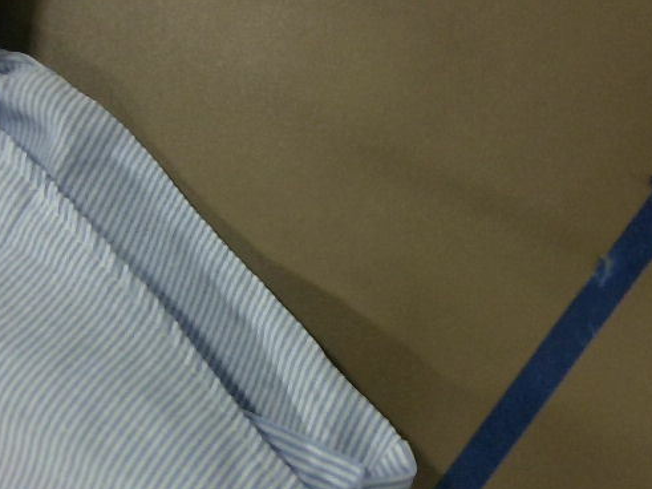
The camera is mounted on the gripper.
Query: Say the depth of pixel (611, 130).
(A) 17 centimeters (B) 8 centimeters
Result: A
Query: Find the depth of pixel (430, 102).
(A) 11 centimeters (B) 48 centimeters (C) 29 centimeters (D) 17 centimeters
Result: D
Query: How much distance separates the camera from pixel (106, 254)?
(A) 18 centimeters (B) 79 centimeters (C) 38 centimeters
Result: A
